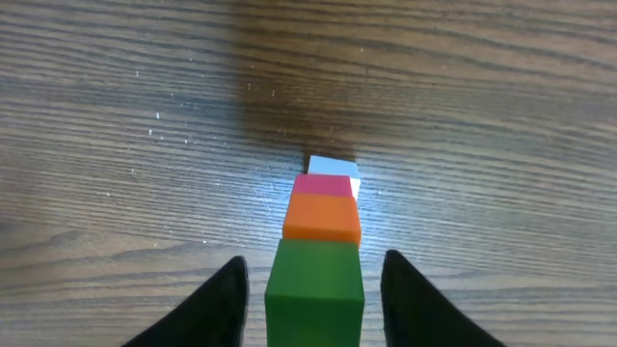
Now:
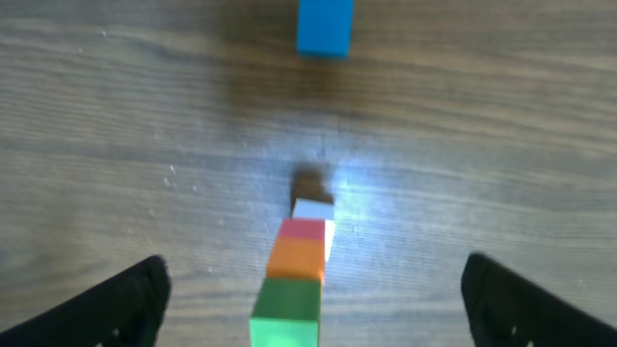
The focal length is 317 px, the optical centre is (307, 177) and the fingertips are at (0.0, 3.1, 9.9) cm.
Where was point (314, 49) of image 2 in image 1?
out of view
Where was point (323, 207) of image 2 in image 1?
[344, 163]
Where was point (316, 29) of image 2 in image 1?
out of view
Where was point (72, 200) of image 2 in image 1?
[33, 156]
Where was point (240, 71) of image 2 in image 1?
out of view
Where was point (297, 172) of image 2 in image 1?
[311, 122]
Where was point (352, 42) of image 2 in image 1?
out of view
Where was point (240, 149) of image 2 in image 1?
[243, 94]
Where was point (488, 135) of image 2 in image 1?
[549, 76]
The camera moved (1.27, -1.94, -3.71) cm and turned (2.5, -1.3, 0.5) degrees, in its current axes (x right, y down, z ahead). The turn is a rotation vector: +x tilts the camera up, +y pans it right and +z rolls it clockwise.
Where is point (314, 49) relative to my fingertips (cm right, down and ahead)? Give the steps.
Match in image 1: out of view, so can't triangulate
Depth by eye ≈ 16.0 cm
Right of the camera = (x − centre x) × depth / focal length = (314 − 307) × 16.0 / 317 = 0.4 cm
Down from the camera = (y − centre y) × depth / focal length = (49 − 177) × 16.0 / 317 = -6.5 cm
Offset = (right, down, depth) − fingertips = (0.4, -6.5, 16.0) − (0.0, 3.1, 9.9) = (0.4, -9.6, 6.1) cm
Is that point where the fingertips would close? no
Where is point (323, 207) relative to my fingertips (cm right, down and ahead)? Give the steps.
Match in image 1: (344, 163)
Lens distortion: small
With the camera's turn undone = (344, 163) rotated by (-2.5, 1.3, -0.5) degrees = (351, 176)
Shift in y = 176 − 207 = -31 px
Pixels from centre = 176 − 177 = -1 px
Depth = (focal length × move down − pixels from centre × move ahead) / shift = (317 × (-1.94) − (-1) × (-3.71)) / (-31) = (-614.98 − 3.71) / (-31) = -618.69 / (-31) = 20.0 cm
Right of the camera = (x − centre x) × depth / focal length = (323 − 307) × 20.0 / 317 = 1.0 cm
Down from the camera = (y − centre y) × depth / focal length = (207 − 177) × 20.0 / 317 = 1.9 cm
Offset = (right, down, depth) − fingertips = (1.0, 1.9, 20.0) − (0.0, 3.1, 9.9) = (1.0, -1.2, 10.1) cm
Is that point where the fingertips would close? no
